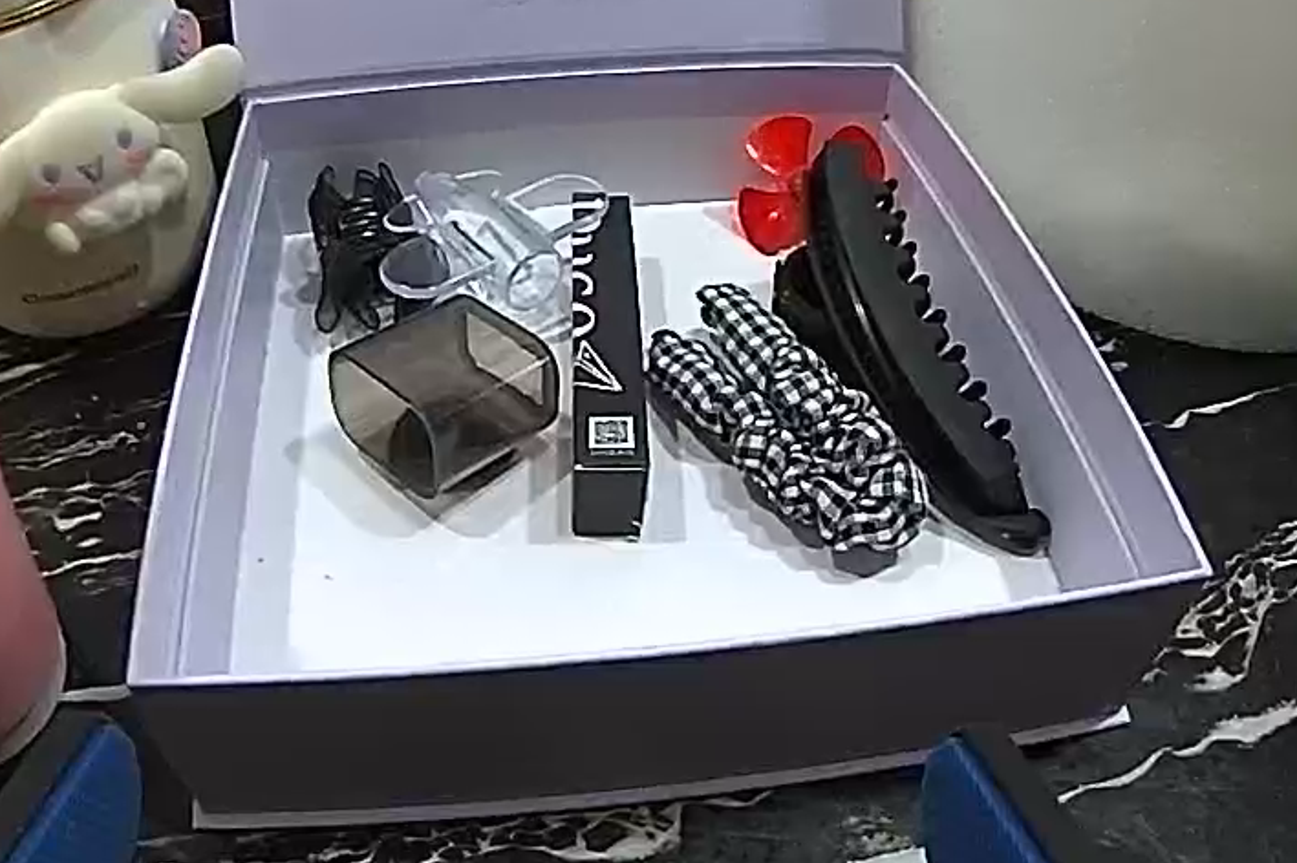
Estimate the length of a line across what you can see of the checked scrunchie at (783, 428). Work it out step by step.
Real size ≈ 3.5 cm
Edge pixels: (745, 478), (840, 382)
Size in pixels = √((840 - 745)² + (478 - 382)²) = 135 px
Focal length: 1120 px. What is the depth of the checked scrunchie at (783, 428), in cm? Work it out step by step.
Distance from the camera = focal length · real size / size in pixels = 1120 · 3.5 / 135 = 29.0 cm
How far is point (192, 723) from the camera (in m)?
0.207
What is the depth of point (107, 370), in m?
0.350
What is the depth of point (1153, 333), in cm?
34.0
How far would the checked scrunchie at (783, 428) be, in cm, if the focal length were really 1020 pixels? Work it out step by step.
Distance from the camera = focal length · real size / size in pixels = 1020 · 3.5 / 135 = 26.4 cm
